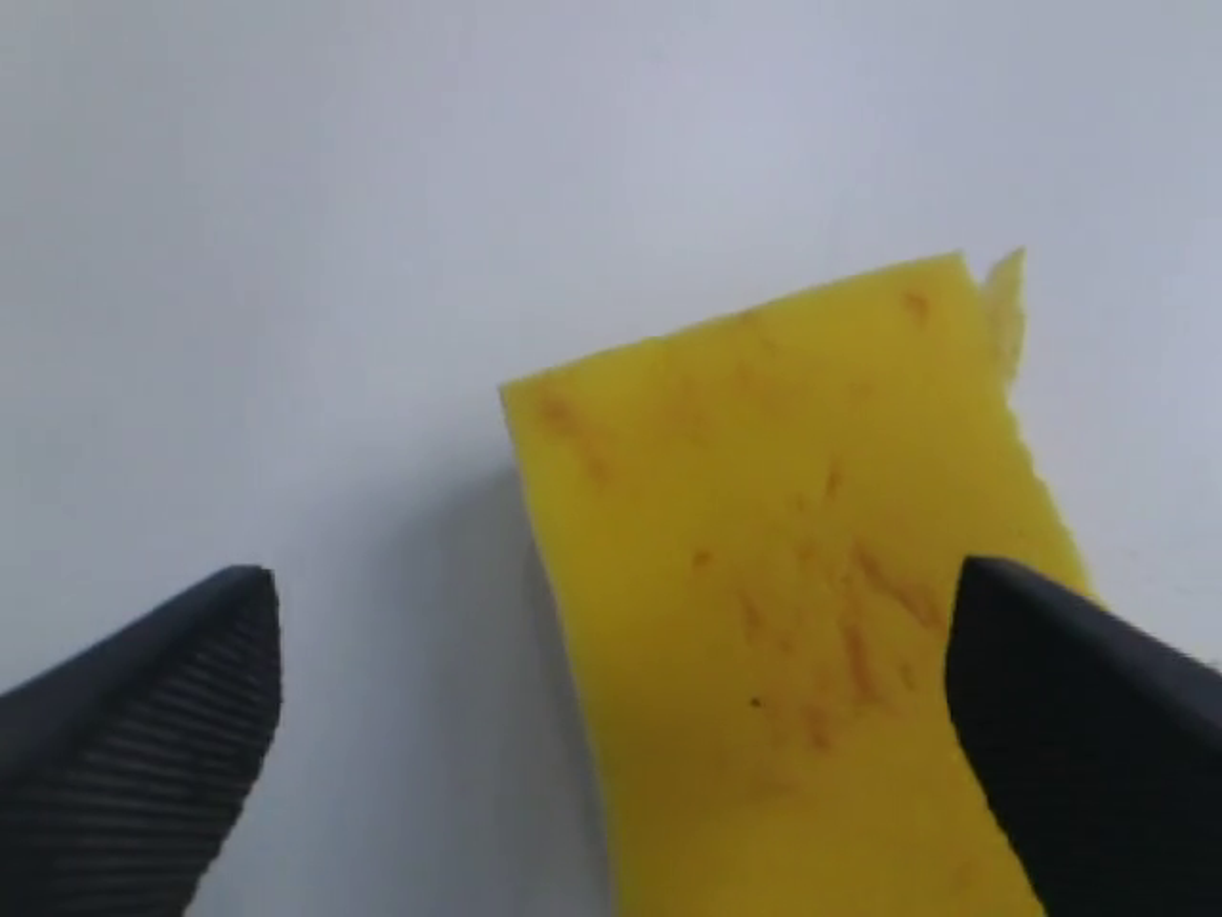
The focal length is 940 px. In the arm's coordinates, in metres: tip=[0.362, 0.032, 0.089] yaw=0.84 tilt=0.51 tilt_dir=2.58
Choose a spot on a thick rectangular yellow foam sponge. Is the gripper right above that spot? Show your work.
Thick rectangular yellow foam sponge: at (766, 486)
Where the gripper would land: (643, 631)
Gap right in the picture ≈ 0.023 m
Gap up in the picture ≈ 0.026 m
Picture right, in the arm's axes = (cos(yaw), sin(yaw)) = (cos(0.84), sin(0.84)) = (0.667, 0.745)
Picture up, in the arm's axes = (-sin(yaw), cos(yaw)) = (-0.745, 0.667)
Move = gap right · picture right + gap up · picture up = 0.023 · (0.667, 0.745) + 0.026 · (-0.745, 0.667) = (-0.004, 0.034) m
Target = tip + move = (0.362, 0.032) + (-0.004, 0.034) = (0.358, 0.066) m
Length of the move = √((-0.004)² + 0.034²) = 0.034 m
Lined up (within 0.02 m)? 0.034 ≥ 0.02, so no
